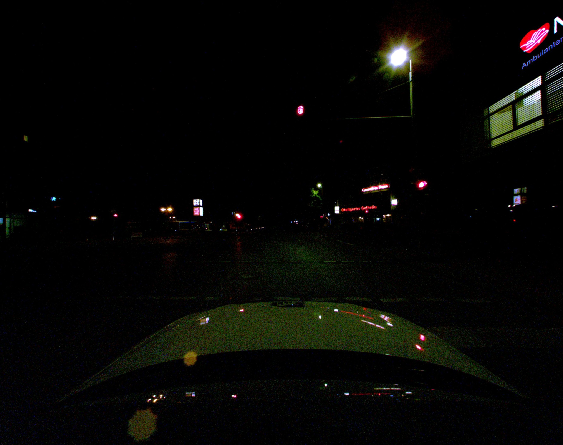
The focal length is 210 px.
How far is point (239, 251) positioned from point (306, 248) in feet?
12.8

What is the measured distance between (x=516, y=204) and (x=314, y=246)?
13.1 meters

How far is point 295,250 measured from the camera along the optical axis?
38.4 ft

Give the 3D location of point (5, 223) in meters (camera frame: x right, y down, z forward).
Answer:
(-16.06, 0.10, 12.07)

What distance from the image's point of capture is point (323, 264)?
7.71 metres

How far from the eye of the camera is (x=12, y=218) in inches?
487

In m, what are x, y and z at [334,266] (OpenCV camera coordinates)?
(1.71, 1.55, 7.39)

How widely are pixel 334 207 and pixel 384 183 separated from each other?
15.3 metres

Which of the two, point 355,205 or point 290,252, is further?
point 355,205

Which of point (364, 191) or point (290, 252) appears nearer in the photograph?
point (290, 252)

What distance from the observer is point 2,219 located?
12.1m

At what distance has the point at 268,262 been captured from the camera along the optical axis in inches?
326

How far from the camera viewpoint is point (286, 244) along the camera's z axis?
14.9 meters

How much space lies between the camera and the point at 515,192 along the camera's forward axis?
13390mm

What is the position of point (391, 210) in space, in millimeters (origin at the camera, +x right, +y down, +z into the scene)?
(17326, -1788, 34425)

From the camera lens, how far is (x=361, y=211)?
120ft

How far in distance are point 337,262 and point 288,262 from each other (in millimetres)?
1855

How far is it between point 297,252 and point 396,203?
27276mm

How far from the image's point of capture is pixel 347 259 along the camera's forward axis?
8689 mm

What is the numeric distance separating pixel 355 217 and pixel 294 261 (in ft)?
124
